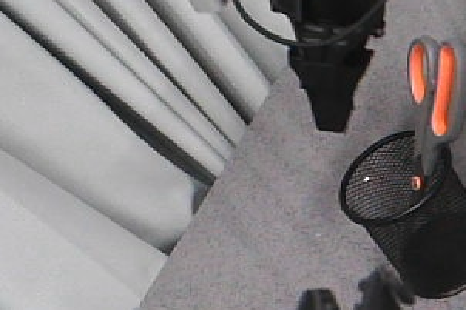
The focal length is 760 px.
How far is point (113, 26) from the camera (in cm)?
76.7
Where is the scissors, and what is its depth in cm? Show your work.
Position in the image: (435, 67)
Endpoints: (415, 114), (465, 114)
Size in the image = 465 − 415 = 50 px
Real size ≈ 3.7 cm
Distance = focal length × real size ÷ size in the image = 760 × 3.7 ÷ 50 = 56.2 cm
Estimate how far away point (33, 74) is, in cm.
71.2
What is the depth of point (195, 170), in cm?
86.7
